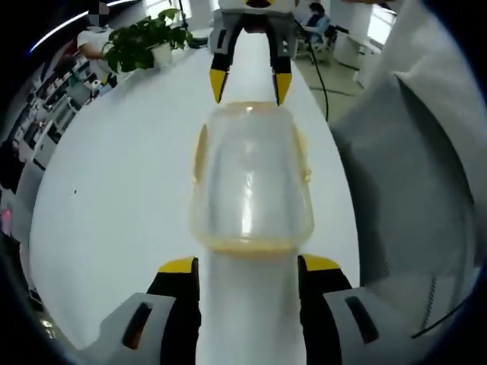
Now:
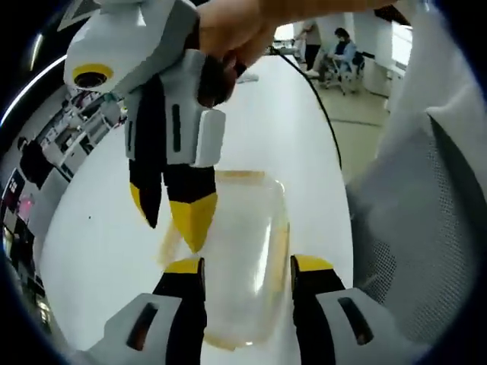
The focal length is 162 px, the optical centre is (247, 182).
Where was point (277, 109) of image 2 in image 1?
[261, 68]
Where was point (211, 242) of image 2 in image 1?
[227, 170]
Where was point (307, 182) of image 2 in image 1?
[299, 120]
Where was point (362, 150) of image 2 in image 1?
[330, 115]
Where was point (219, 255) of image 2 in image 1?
[238, 180]
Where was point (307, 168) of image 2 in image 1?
[297, 111]
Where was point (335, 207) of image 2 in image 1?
[326, 139]
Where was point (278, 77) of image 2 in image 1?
[255, 43]
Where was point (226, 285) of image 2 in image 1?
[251, 206]
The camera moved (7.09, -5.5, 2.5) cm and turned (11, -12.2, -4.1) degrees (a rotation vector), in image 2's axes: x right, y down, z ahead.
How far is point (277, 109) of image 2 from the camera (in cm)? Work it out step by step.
In image 1: (261, 68)
Lens distortion: too large to triangulate
Estimated depth ≈ 41.3 cm
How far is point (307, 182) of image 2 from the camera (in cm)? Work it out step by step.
In image 1: (299, 120)
Lens distortion: too large to triangulate
Estimated depth ≈ 24.8 cm
